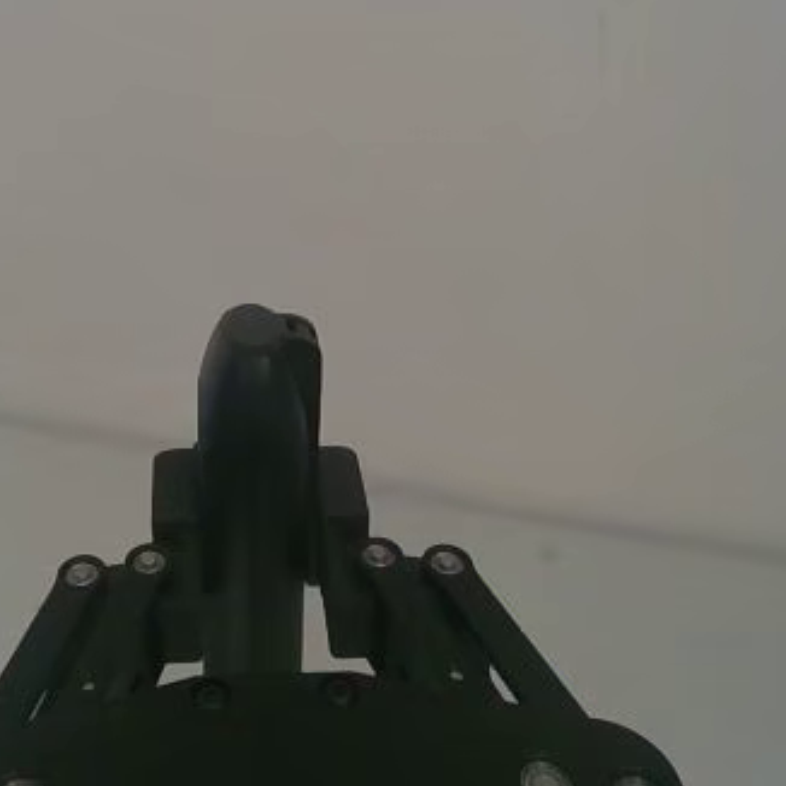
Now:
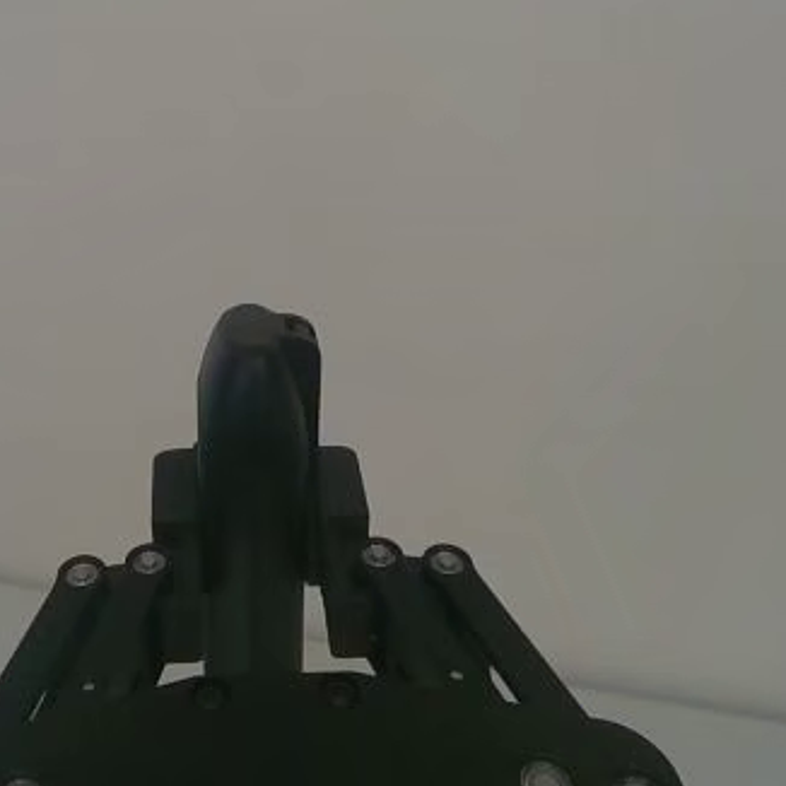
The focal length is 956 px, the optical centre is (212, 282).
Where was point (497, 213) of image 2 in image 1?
[313, 80]
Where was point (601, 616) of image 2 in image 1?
[349, 435]
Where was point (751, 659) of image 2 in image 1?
[457, 473]
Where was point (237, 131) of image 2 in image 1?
out of view
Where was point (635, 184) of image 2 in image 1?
[423, 69]
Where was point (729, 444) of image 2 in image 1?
[464, 294]
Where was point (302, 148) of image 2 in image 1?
[157, 0]
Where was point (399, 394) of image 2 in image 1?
[209, 231]
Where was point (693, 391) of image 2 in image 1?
[443, 247]
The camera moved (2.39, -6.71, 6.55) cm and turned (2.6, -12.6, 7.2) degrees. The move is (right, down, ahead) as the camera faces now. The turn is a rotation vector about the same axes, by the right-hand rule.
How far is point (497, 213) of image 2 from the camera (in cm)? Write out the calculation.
In image 1: (313, 80)
Lens distortion: small
Without the rotation = (313, 80) rotated by (-2.6, 12.6, -7.2) degrees = (507, 92)
Disparity in y = 92 − 213 = -121 px
Pixels from centre = 92 − 282 = -190 px
Depth = (focal length × move down − pixels from centre × move ahead) ÷ disparity = (956 × (-6.71) − (-190) × 6.55) ÷ (-121) = (-6414.76 − (-1244.5)) ÷ (-121) = -5170.26 ÷ (-121) = 42.7 cm
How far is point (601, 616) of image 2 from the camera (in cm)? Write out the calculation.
In image 1: (349, 435)
Lens distortion: small
Without the rotation = (349, 435) rotated by (-2.6, 12.6, -7.2) degrees = (599, 457)
Disparity in y = 457 − 616 = -159 px
Pixels from centre = 457 − 282 = 175 px
Depth = (focal length × move down − pixels from centre × move ahead) ÷ disparity = (956 × (-6.71) − 175 × 6.55) ÷ (-159) = (-6414.76 − 1146.25) ÷ (-159) = -7561.01 ÷ (-159) = 47.6 cm
